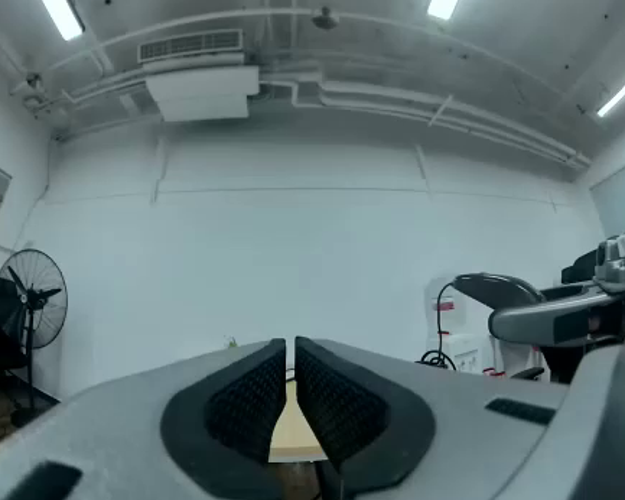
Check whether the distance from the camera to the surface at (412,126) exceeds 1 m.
yes
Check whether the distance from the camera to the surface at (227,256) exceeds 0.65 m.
yes
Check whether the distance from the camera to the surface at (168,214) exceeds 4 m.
no
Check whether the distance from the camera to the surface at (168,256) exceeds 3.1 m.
no
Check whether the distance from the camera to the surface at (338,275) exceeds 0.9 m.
yes
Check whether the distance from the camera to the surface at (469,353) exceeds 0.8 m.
yes
